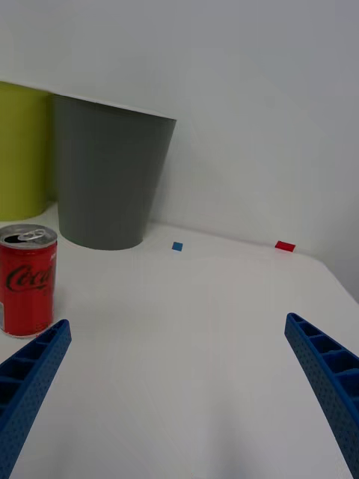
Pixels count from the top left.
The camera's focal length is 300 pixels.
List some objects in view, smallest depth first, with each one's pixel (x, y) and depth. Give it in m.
red coca-cola can: [28, 252]; 0.253 m
dark gray bin: [109, 161]; 0.430 m
yellow-green bin: [25, 114]; 0.454 m
blue square: [176, 246]; 0.577 m

